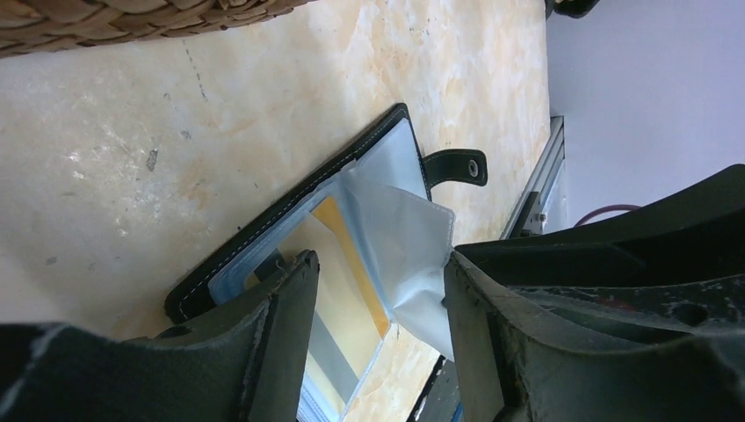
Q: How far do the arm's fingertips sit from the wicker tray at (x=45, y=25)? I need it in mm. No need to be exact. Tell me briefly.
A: Looks like 115 mm.
